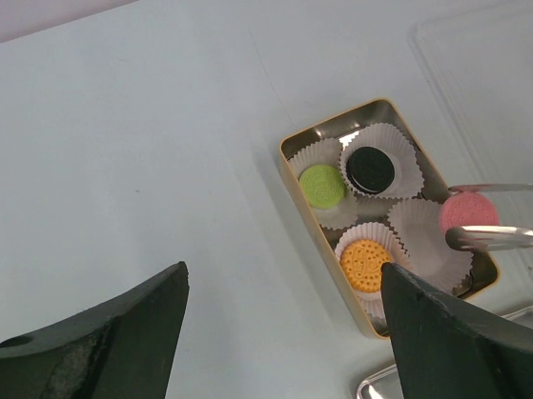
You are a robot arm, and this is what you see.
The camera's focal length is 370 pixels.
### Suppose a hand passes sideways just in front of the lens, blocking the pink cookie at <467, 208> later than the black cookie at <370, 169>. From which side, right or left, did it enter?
left

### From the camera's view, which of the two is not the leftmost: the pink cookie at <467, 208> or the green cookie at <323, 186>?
the pink cookie

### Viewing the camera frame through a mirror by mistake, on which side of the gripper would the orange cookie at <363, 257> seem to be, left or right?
left

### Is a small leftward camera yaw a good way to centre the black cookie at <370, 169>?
no

